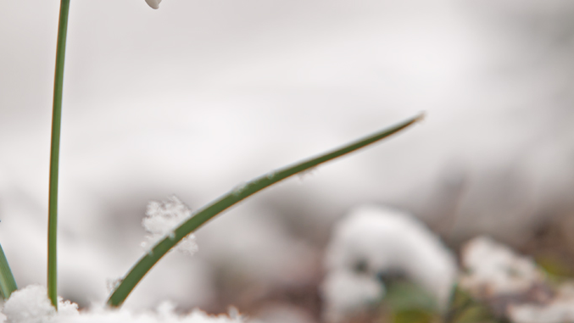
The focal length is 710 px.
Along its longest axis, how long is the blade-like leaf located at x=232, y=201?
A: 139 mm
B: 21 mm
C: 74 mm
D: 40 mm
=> C
